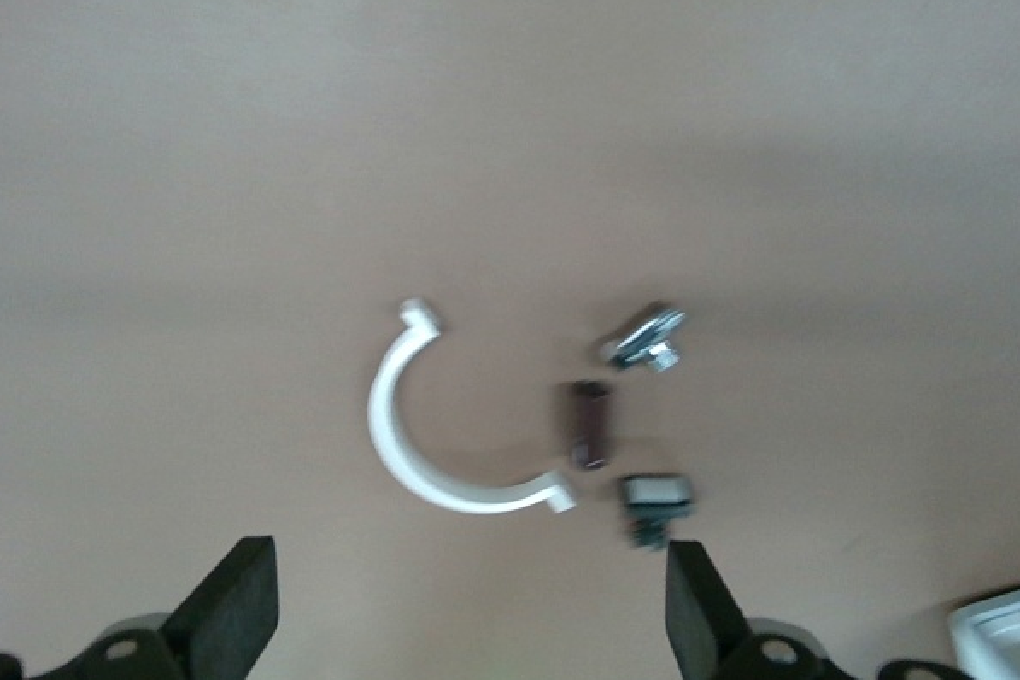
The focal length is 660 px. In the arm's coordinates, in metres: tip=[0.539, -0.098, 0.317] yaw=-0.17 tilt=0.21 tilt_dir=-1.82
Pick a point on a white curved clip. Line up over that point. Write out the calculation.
White curved clip: at (457, 494)
Spot straight below the gripper: (505, 279)
Gap right in the picture ~ -0.041 m
Gap up in the picture ~ -0.167 m
Picture right, in the arm's axes = (cos(yaw), sin(yaw)) = (cos(-0.17), sin(-0.17)) = (0.986, -0.169)
Picture up, in the arm's axes = (-sin(yaw), cos(yaw)) = (0.169, 0.986)
Move = gap right * picture right + gap up * picture up = -0.041 * (0.986, -0.169) + (-0.167) * (0.169, 0.986) = (-0.069, -0.158) m
Goal = tip + move = (0.539, -0.098) + (-0.069, -0.158) = (0.470, -0.256) m
Length of the move = sqrt((-0.069)**2 + (-0.158)**2) = 0.172 m
Lined up already (within 0.02 m)? 0.172 >= 0.02, so no
